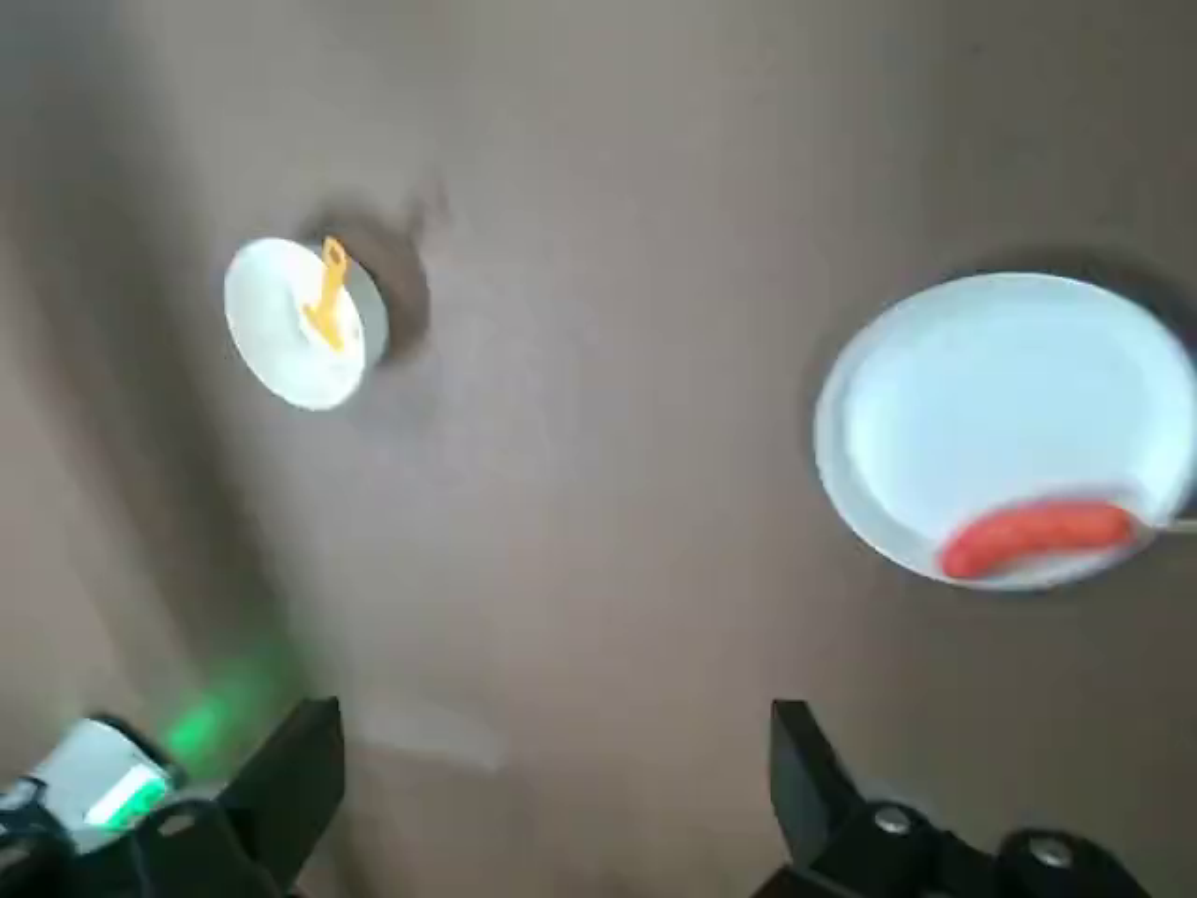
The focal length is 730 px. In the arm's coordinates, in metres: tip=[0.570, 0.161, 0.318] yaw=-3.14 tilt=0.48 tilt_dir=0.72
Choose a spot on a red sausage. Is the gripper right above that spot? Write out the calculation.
Red sausage: at (1053, 524)
Going straight down, the gripper lands at: (787, 336)
Gap right in the image ≈ 0.154 m
Gap up in the image ≈ -0.083 m
Image right, in the arm's axes = (cos(yaw), sin(yaw)) = (cos(-3.14), sin(-3.14)) = (-1.000, -0.002)
Image up, in the arm's axes = (-sin(yaw), cos(yaw)) = (0.002, -1.000)
Move = gap right × image right + gap up × image up = 0.154 × (-1.000, -0.002) + (-0.083) × (0.002, -1.000) = (-0.154, 0.083) m
Goal = tip + move = (0.570, 0.161) + (-0.154, 0.083) = (0.416, 0.244) m
Distance to move = √((-0.154)² + 0.083²) = 0.175 m
Lined up (within 0.02 m)? 0.175 ≥ 0.02, so no
